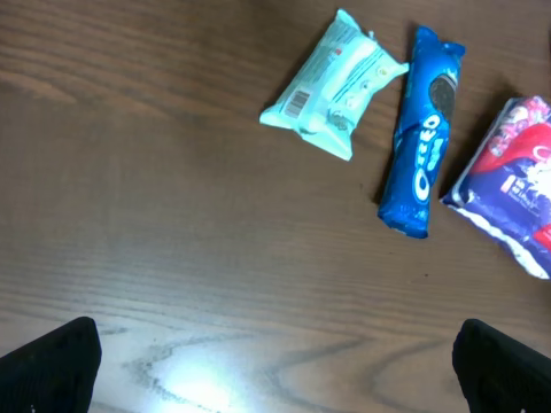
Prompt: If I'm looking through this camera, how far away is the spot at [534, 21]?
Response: Roughly 0.395 metres.

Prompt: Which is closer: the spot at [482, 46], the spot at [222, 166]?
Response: The spot at [222, 166].

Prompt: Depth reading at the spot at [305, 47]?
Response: Roughly 0.343 metres.

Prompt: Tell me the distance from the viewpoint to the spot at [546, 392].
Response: Depth: 0.064 metres.

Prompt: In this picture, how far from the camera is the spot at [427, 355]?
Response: Close to 0.370 metres.

